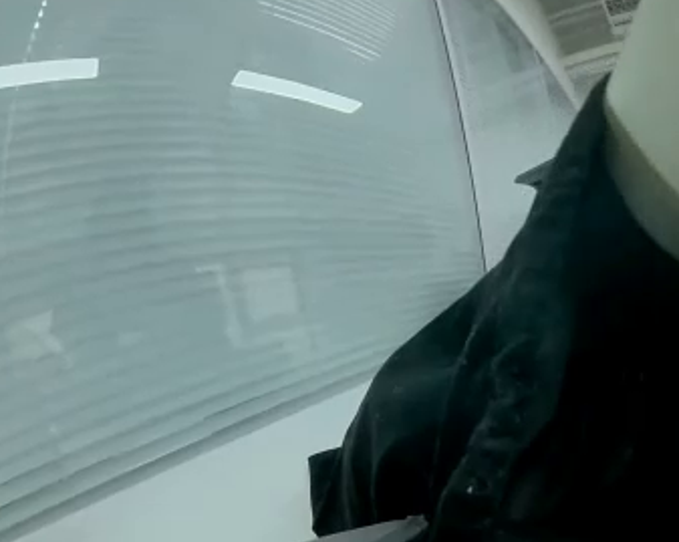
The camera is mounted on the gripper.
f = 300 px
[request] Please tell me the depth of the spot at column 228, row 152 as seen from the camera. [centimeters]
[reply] approx. 46.3cm
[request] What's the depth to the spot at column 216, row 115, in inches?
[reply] approx. 18.1in
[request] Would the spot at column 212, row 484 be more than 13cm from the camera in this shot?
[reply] yep
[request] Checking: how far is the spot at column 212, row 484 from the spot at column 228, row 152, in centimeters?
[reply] approx. 42.7cm
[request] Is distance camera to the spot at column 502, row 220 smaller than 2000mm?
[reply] yep
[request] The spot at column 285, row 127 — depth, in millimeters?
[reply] approx. 522mm
